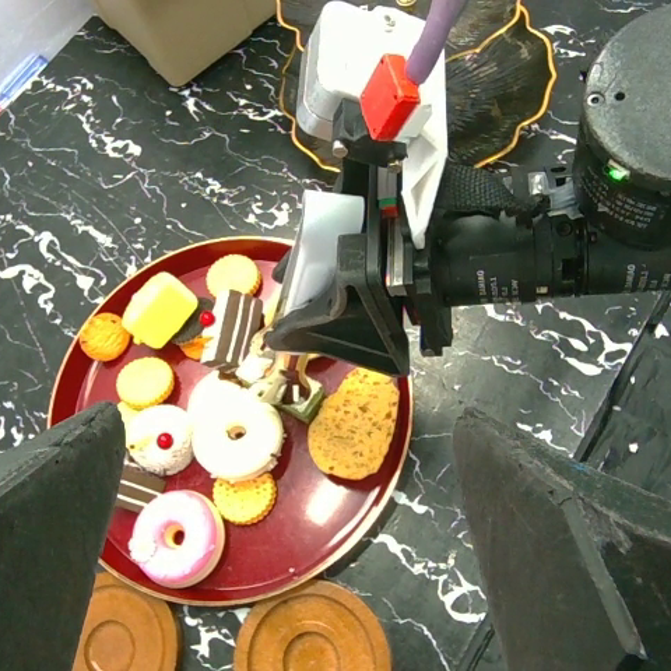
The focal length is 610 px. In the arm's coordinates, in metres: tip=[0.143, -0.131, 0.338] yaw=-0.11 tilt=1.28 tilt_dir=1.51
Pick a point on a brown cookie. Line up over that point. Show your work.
Brown cookie: pixel (352, 424)
Spot straight below the gripper: (360, 533)
Gap right in the image ~ -0.002 m
Gap up in the image ~ 0.079 m
Image right, in the arm's axes = (cos(yaw), sin(yaw)) = (cos(-0.11), sin(-0.11)) = (0.994, -0.110)
Image up, in the arm's axes = (-sin(yaw), cos(yaw)) = (0.110, 0.994)
Move = gap right * image right + gap up * image up = -0.002 * (0.994, -0.110) + 0.079 * (0.110, 0.994) = (0.007, 0.079) m
Target = tip + move = (0.143, -0.131) + (0.007, 0.079) = (0.150, -0.052) m
Distance to move = sqrt(0.007**2 + 0.079**2) = 0.079 m
Lined up to begin with (within 0.02 m)? 0.079 >= 0.02, so no
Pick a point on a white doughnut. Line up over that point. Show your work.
White doughnut: pixel (234, 432)
Spot straight below the gripper: (360, 533)
Gap right in the image ~ -0.094 m
Gap up in the image ~ 0.076 m
Image right, in the arm's axes = (cos(yaw), sin(yaw)) = (cos(-0.11), sin(-0.11)) = (0.994, -0.110)
Image up, in the arm's axes = (-sin(yaw), cos(yaw)) = (0.110, 0.994)
Move = gap right * image right + gap up * image up = -0.094 * (0.994, -0.110) + 0.076 * (0.110, 0.994) = (-0.085, 0.086) m
Target = tip + move = (0.143, -0.131) + (-0.085, 0.086) = (0.058, -0.045) m
Distance to move = sqrt((-0.085)**2 + 0.086**2) = 0.121 m
Lined up to begin with (within 0.02 m)? 0.121 >= 0.02, so no
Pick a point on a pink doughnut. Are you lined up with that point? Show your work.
Pink doughnut: pixel (175, 534)
Spot straight below the gripper: (360, 533)
Gap right in the image ~ -0.141 m
Gap up in the image ~ 0.003 m
Image right, in the arm's axes = (cos(yaw), sin(yaw)) = (cos(-0.11), sin(-0.11)) = (0.994, -0.110)
Image up, in the arm's axes = (-sin(yaw), cos(yaw)) = (0.110, 0.994)
Move = gap right * image right + gap up * image up = -0.141 * (0.994, -0.110) + 0.003 * (0.110, 0.994) = (-0.140, 0.018) m
Target = tip + move = (0.143, -0.131) + (-0.140, 0.018) = (0.003, -0.113) m
Distance to move = sqrt((-0.140)**2 + 0.018**2) = 0.141 m
Lined up (within 0.02 m)? 0.141 >= 0.02, so no
